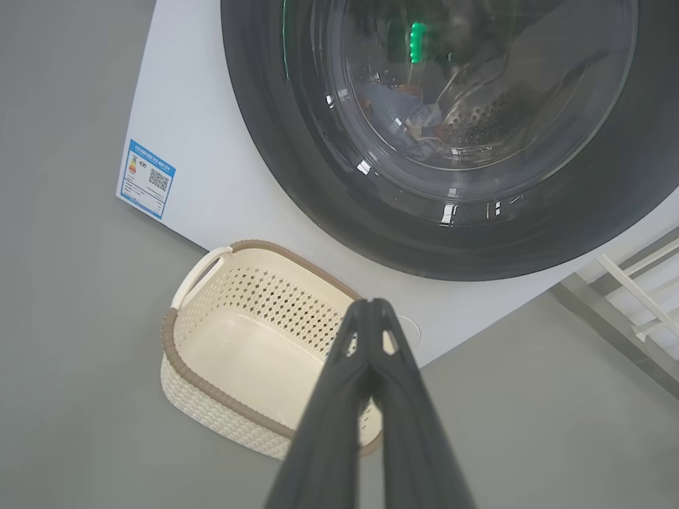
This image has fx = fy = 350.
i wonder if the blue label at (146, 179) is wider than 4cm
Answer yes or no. yes
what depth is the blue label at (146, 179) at 497mm
